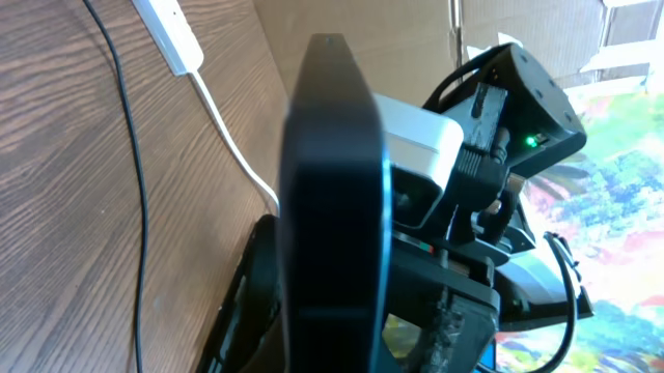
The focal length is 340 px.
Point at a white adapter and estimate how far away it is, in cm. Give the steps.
Location: (176, 30)
Edges: (154, 41), (187, 23)
Apparent size = √((187 - 154)² + (41 - 23)²) = 38 px
Actual size ≈ 5.2 cm
Depth = focal length · actual size / apparent size = 340 · 5.2 / 38 = 46.5 cm
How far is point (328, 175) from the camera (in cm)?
4.6
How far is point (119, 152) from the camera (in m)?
0.36
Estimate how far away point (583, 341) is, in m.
1.52
